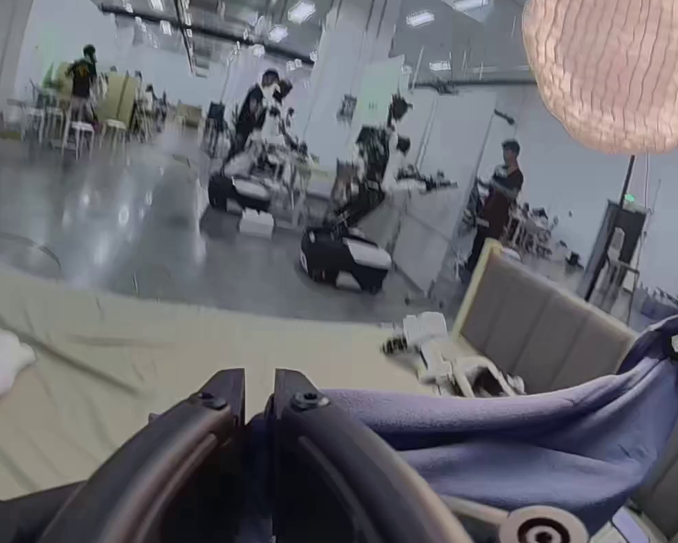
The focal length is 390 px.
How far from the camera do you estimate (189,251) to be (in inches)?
108.10

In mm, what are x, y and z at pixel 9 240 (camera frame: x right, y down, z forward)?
(-1990, -116, 1801)

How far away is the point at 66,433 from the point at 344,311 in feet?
7.226

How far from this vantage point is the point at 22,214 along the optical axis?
7.145 feet

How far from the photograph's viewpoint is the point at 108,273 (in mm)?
1978

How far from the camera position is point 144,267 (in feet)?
7.397

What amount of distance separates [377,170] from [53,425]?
273.3 cm

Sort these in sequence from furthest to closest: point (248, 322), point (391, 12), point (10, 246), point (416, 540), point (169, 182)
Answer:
point (391, 12), point (169, 182), point (10, 246), point (248, 322), point (416, 540)

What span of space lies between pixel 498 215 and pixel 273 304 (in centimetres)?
305.9

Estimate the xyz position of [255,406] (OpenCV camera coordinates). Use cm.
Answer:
(-17.0, 29.8, 81.5)

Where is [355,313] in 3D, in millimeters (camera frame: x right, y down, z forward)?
(114, 291, 2687)

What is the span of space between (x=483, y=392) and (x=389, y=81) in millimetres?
3662

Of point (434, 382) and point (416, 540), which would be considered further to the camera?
point (434, 382)

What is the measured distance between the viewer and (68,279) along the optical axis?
174.2 centimetres

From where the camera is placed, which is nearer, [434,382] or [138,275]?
[434,382]

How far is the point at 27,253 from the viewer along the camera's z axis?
178.5 centimetres

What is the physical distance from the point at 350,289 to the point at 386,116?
1.423 meters

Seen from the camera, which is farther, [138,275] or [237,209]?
[237,209]

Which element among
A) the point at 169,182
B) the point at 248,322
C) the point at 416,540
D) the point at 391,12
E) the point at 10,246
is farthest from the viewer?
the point at 391,12

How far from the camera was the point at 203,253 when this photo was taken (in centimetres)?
277.3

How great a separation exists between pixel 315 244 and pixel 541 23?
2.138 meters

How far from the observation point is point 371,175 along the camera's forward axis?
2.988 m

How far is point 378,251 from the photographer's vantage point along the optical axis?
3.144m
